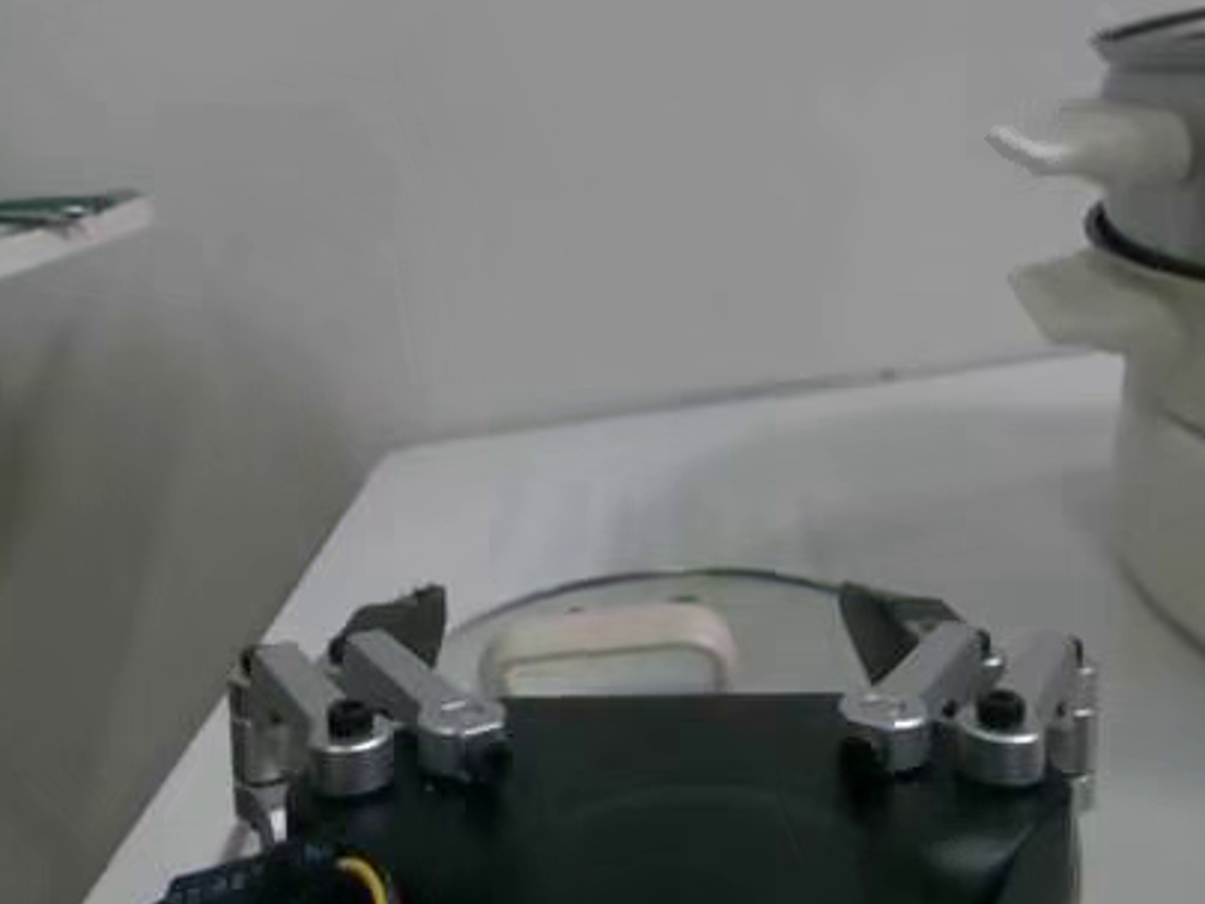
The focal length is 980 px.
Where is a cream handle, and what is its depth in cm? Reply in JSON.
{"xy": [1117, 144], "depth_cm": 32.0}
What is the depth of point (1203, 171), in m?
0.302
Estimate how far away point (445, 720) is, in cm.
16.2
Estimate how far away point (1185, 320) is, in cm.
32.2
